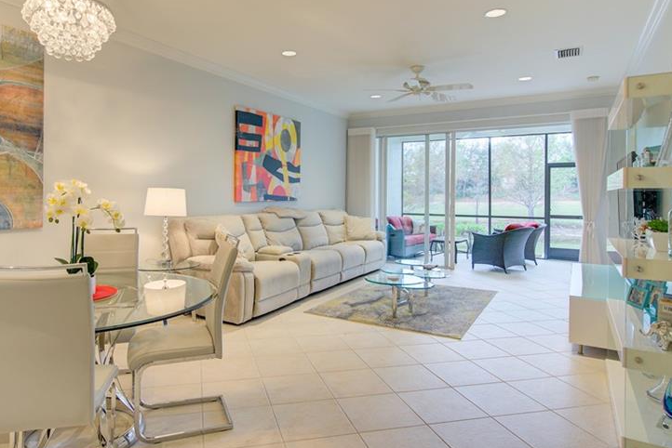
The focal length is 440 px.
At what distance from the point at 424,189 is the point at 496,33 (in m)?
3.95

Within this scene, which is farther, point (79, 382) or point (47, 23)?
point (47, 23)

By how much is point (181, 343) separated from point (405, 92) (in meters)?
4.97

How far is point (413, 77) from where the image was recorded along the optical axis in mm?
5579

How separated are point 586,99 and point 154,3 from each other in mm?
5975

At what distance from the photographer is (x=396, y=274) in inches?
191

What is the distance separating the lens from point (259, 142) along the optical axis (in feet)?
18.8

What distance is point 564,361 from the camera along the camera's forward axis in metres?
3.53

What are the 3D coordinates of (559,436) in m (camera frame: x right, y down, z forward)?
(1.13, 1.08, 2.45)

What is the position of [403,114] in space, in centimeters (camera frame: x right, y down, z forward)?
(114, -191, 763)

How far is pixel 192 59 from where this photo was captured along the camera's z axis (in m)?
4.55

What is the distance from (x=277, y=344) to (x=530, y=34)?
3.60 meters

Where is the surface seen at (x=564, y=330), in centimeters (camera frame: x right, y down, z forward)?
(207, 96, 431)

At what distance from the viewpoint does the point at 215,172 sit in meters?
5.07

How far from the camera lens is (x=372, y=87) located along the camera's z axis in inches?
240

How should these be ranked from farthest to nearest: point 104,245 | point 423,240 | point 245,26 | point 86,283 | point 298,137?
point 423,240
point 298,137
point 245,26
point 104,245
point 86,283

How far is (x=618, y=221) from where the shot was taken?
360 centimetres

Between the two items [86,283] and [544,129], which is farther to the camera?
[544,129]

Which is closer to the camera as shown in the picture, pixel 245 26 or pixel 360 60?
pixel 245 26

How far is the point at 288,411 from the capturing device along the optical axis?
2591 millimetres

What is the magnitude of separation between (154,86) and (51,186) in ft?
4.87

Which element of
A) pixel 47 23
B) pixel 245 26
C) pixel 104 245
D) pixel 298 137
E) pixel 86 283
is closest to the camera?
pixel 86 283

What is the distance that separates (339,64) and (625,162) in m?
3.14
